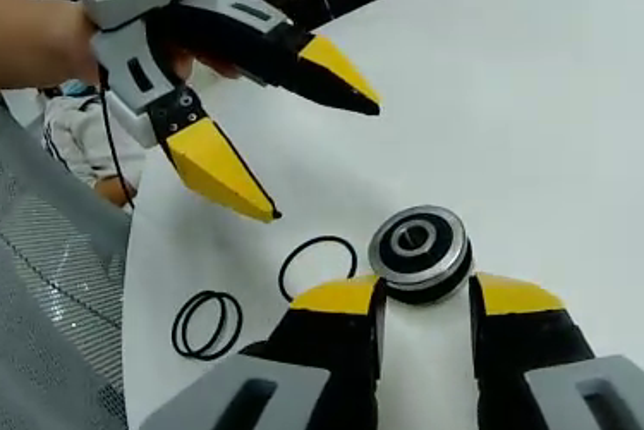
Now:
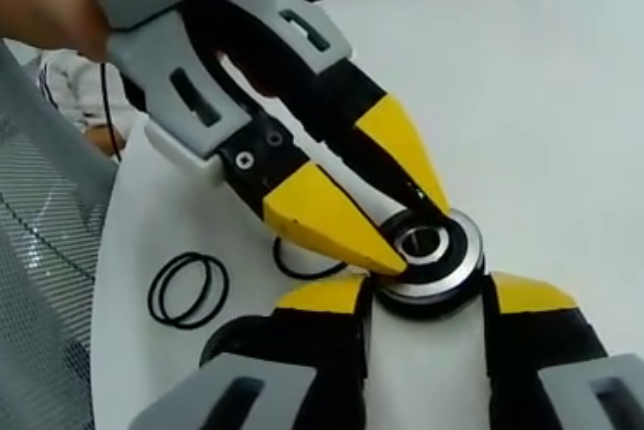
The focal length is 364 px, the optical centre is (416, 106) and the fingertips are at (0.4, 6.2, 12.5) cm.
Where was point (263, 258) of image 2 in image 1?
[270, 289]
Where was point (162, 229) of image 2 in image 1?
[178, 270]
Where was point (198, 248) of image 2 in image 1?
[212, 286]
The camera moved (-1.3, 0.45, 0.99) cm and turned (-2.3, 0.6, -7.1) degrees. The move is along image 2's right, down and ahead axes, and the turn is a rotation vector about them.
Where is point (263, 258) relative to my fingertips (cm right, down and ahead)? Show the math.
Same point in image 1: (270, 289)
Lens distortion: too large to triangulate
Depth ≈ 14.8 cm
Right of the camera ≈ -7.1 cm
Down from the camera ≈ 7.1 cm
Offset = (right, down, depth) - fingertips = (-7.1, 7.1, 14.8) - (0.4, 6.2, 12.5) = (-7.5, 0.9, 2.3) cm
Would the fingertips close on that exact spot? no
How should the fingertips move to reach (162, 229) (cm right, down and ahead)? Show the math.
Same point in image 1: (178, 270)
Lens distortion: too large to triangulate
Depth ≈ 17.1 cm
Right of the camera ≈ -15.3 cm
Down from the camera ≈ 7.4 cm
Offset = (right, down, depth) - fingertips = (-15.3, 7.4, 17.1) - (0.4, 6.2, 12.5) = (-15.7, 1.2, 4.6) cm
Would the fingertips close on that exact spot? no
